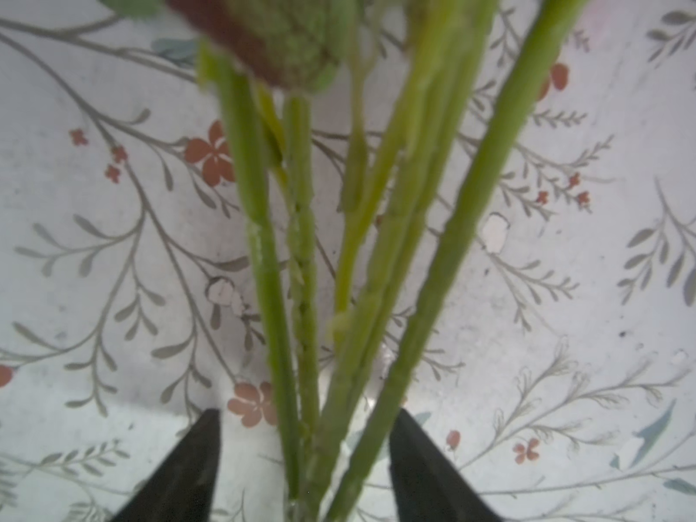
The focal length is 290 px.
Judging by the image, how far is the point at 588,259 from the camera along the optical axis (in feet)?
0.319

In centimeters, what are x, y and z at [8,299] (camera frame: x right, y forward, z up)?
(-9.3, 6.9, -1.0)

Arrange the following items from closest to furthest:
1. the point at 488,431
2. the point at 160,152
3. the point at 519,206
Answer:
the point at 160,152, the point at 519,206, the point at 488,431

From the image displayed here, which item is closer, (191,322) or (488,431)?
(191,322)

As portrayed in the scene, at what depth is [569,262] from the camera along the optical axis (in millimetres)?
97

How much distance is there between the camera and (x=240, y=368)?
0.284 feet

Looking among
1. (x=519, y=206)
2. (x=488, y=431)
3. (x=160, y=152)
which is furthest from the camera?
(x=488, y=431)

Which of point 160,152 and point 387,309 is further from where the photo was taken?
point 387,309

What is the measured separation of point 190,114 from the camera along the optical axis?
6.5cm

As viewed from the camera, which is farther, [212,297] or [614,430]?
[614,430]

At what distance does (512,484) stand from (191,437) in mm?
121

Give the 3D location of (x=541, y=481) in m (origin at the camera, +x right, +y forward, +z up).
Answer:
(0.074, 0.124, -0.080)

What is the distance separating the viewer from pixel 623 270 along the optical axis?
0.100 meters

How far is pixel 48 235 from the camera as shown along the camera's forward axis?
0.066m

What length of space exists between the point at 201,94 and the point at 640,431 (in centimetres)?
18.0

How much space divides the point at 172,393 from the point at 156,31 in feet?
0.299

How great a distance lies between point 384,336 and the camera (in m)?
0.099

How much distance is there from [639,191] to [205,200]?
0.121m

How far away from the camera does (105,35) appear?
0.058 meters

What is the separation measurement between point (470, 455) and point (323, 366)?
0.215ft

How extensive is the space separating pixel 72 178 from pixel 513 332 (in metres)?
0.132

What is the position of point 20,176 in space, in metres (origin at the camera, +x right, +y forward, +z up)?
(-0.080, 0.061, 0.019)

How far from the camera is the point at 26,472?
84mm
